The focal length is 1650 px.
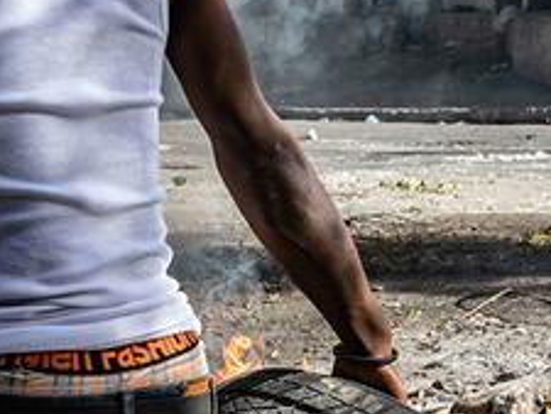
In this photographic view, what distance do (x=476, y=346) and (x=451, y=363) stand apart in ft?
1.00

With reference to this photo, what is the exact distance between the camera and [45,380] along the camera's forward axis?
78.5 inches

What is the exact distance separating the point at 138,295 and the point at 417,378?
4.70 metres

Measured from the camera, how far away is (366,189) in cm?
1245

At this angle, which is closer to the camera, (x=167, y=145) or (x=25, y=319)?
(x=25, y=319)

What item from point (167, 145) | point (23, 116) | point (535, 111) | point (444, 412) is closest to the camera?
point (23, 116)

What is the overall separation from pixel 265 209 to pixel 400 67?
23.1m

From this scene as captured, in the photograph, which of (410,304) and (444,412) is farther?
(410,304)

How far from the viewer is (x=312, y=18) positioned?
28111mm

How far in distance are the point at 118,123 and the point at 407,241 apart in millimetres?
7974

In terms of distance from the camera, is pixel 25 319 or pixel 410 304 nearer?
pixel 25 319

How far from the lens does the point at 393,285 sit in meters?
8.63

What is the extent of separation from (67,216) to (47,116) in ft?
0.41

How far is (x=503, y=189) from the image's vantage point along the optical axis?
12.3 m

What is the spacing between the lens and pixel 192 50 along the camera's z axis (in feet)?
7.55

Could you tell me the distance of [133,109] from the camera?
2.07 meters

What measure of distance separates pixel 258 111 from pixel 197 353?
1.52 feet

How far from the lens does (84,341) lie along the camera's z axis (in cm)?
201

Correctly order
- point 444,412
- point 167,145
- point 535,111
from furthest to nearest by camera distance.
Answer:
point 535,111, point 167,145, point 444,412

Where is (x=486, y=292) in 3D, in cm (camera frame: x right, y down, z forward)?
(106, 43, 834)

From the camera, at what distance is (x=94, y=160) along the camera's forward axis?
202 centimetres

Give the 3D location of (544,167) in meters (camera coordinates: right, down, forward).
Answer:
(2.27, -0.33, 13.81)

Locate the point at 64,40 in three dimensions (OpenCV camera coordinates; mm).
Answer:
(-252, -200, 1987)
